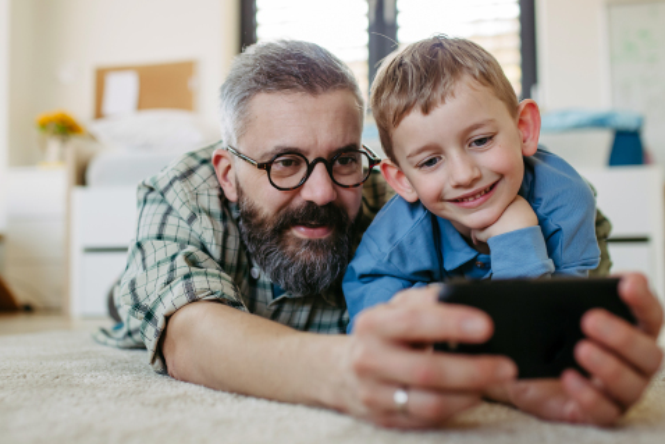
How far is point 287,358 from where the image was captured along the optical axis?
0.64 metres

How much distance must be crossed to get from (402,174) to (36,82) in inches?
152

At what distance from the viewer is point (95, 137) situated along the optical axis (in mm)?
3905

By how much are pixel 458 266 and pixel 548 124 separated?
1.69m

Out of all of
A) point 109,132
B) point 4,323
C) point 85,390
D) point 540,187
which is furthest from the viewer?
point 109,132

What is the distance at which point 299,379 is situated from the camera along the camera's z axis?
2.04 feet

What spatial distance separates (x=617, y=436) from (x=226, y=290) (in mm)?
504

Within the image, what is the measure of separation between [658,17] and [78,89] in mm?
3618

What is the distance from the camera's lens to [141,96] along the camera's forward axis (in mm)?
4006

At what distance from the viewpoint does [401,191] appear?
0.96m

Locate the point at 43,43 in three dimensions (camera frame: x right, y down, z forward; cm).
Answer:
(-200, -123, 412)

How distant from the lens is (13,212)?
339 centimetres

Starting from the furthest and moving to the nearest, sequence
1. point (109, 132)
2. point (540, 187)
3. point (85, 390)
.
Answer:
point (109, 132) → point (540, 187) → point (85, 390)

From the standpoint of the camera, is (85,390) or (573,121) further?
(573,121)

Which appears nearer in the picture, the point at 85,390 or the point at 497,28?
the point at 85,390

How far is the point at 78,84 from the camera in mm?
4086

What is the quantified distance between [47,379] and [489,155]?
2.28 ft

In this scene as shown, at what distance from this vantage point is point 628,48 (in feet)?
11.5

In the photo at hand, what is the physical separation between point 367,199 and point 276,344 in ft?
2.12

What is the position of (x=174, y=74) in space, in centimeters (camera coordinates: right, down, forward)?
(-104, -97, 396)

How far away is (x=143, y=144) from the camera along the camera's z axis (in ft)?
9.13

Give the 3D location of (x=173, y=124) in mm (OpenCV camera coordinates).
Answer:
(-774, -472, 2906)
